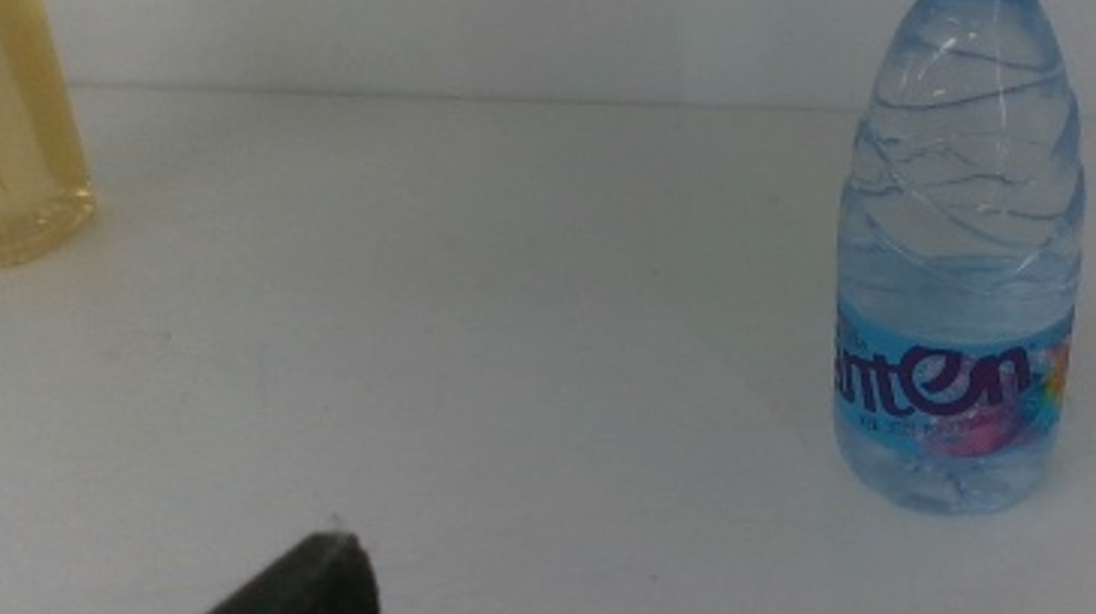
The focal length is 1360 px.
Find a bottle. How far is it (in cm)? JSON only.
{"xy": [962, 200], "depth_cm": 33.7}
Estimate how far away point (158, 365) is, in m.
0.450
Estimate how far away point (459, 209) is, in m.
0.550
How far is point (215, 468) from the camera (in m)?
0.402
